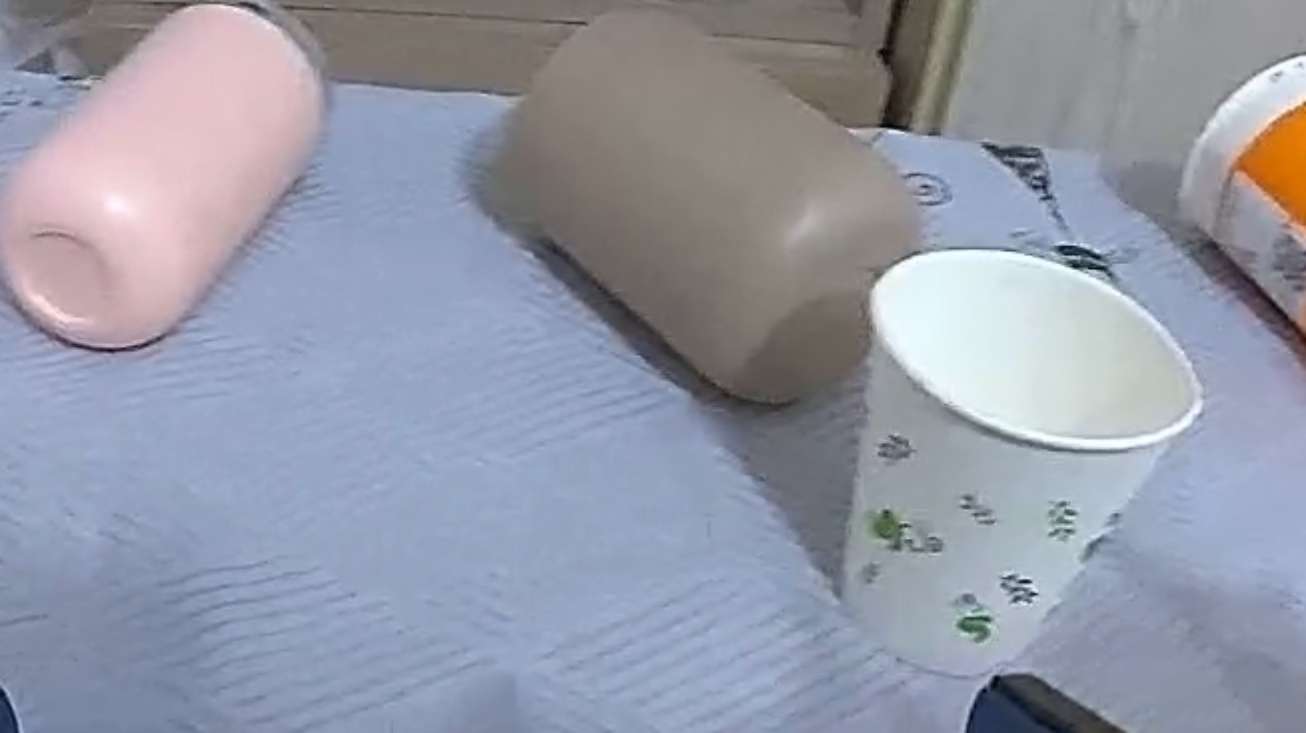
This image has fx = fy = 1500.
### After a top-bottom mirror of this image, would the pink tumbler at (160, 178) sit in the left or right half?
left

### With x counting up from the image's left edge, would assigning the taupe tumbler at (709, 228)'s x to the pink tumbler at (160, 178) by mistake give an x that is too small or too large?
too large

